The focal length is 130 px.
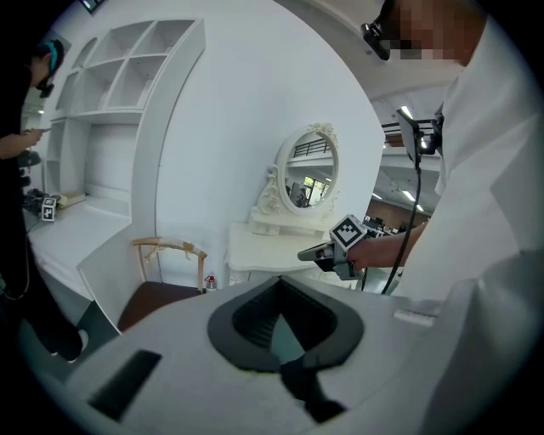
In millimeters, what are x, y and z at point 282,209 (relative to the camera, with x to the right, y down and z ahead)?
(50, -57, 953)

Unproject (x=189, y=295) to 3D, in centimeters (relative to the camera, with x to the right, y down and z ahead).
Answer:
(-50.5, 45.6, 59.4)

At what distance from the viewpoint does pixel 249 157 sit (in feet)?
2.641

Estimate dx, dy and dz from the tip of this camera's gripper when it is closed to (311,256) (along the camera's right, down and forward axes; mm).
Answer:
(91, 55, 230)

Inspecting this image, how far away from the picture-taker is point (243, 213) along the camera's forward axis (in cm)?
91.3

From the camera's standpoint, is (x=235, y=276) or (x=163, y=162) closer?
(x=235, y=276)

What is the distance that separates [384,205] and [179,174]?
714.6 centimetres

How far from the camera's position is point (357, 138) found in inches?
41.53

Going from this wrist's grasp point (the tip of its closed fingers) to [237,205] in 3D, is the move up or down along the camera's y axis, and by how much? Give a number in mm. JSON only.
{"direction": "up", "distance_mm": 137}

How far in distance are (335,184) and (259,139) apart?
0.761 m

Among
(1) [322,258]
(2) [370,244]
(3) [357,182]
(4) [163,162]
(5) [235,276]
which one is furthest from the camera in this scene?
(3) [357,182]

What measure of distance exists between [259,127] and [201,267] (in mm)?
950

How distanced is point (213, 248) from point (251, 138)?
0.848 meters

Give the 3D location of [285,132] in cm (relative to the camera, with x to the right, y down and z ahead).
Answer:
(6.6, -60.3, 82.0)

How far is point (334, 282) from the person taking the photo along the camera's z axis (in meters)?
0.777

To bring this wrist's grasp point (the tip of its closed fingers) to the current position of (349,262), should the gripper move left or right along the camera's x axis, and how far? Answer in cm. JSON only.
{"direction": "right", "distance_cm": 17.6}

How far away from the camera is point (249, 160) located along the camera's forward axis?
81.0 centimetres

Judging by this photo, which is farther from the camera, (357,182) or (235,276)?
(357,182)

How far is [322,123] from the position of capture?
0.831 meters

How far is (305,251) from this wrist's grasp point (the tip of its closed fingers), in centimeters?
26.6

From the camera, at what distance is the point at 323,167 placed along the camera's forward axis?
1055mm

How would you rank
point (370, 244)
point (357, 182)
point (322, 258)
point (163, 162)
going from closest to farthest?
point (370, 244), point (322, 258), point (163, 162), point (357, 182)

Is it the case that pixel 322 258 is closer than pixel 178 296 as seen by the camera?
Yes

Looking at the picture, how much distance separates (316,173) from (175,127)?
3.625 feet

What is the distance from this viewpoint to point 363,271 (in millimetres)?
286

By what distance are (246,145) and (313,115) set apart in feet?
1.945

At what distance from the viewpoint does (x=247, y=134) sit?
750 millimetres
